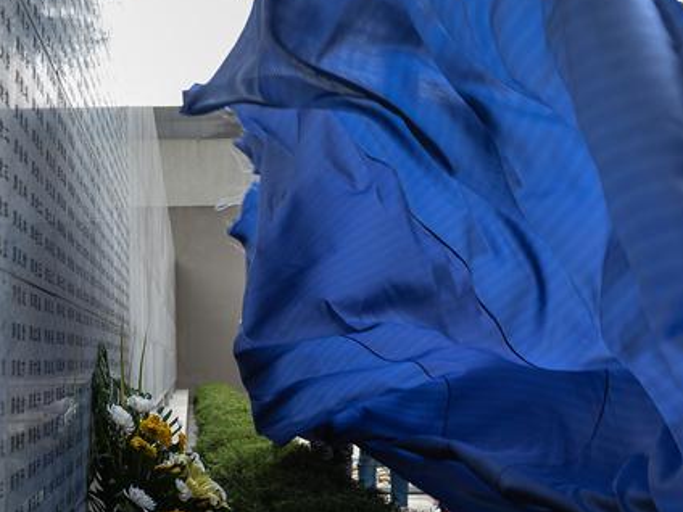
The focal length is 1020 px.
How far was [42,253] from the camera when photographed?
338cm

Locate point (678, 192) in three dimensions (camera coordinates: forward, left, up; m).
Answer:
(2.15, -0.66, 0.13)

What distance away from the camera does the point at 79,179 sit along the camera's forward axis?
4.61 m

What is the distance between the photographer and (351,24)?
3112 millimetres

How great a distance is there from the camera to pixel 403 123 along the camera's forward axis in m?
3.10

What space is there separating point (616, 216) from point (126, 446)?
3189 millimetres

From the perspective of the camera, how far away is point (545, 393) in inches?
129

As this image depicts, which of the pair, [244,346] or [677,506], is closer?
[677,506]

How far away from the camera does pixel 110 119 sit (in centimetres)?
652

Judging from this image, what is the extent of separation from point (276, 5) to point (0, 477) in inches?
64.4

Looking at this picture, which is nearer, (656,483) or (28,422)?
(656,483)

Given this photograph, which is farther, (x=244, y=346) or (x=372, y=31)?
(x=244, y=346)

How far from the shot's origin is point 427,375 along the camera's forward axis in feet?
12.4

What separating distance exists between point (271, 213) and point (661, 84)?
224 cm

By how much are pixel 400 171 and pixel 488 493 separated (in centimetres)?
109

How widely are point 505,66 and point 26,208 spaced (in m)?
1.45

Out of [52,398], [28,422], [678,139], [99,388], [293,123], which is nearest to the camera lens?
[678,139]

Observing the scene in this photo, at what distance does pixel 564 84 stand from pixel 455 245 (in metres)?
0.85

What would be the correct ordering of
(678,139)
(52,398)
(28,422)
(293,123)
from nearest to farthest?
1. (678,139)
2. (28,422)
3. (52,398)
4. (293,123)

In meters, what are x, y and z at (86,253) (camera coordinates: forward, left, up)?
(4.99, 1.27, 0.01)

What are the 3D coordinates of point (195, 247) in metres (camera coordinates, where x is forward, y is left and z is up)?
(27.13, 3.89, 0.23)

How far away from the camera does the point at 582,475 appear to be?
3053 mm

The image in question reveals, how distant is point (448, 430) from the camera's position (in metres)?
3.68
